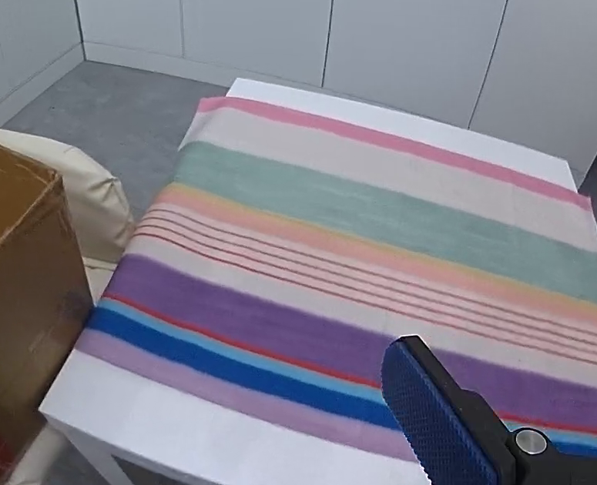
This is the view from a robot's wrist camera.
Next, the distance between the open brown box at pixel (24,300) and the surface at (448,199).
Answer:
Approximately 18.7in
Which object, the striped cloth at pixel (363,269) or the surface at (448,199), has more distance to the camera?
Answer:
The surface at (448,199)
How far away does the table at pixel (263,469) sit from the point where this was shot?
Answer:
Approximately 13.2in
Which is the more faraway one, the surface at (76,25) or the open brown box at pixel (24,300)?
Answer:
The surface at (76,25)
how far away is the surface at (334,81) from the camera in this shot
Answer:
Approximately 54.1in
